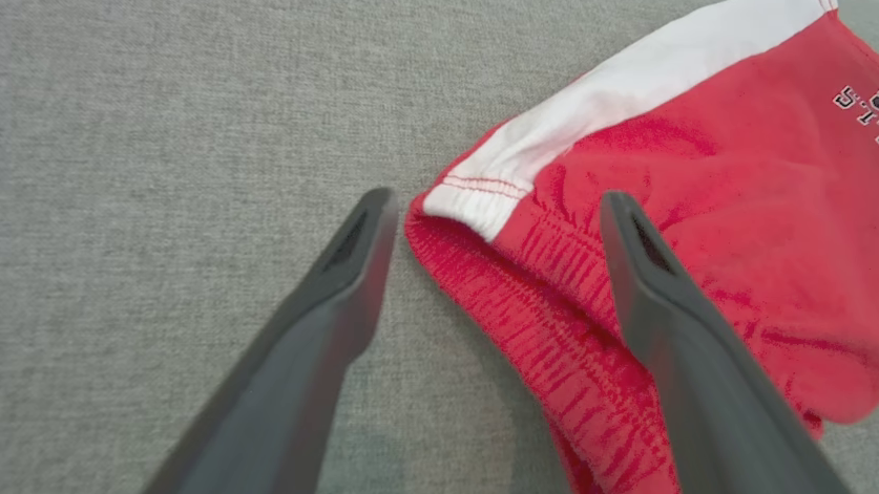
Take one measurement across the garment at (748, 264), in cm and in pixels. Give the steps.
Actual span ≈ 15.3 cm
Edge pixels: (614, 56), (850, 421)
Span in the image = √((850 − 614)² + (421 − 56)²) = 435 px
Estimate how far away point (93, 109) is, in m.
0.138
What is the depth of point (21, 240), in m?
0.118
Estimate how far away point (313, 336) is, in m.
0.073
